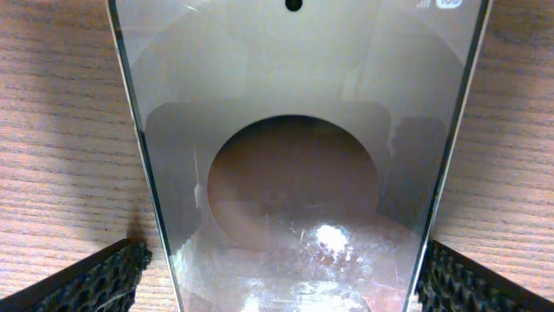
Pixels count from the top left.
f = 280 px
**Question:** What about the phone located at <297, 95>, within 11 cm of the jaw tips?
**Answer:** Yes.

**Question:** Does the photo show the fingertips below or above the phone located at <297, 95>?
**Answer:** Below.

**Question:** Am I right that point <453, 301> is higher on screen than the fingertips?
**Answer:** No.

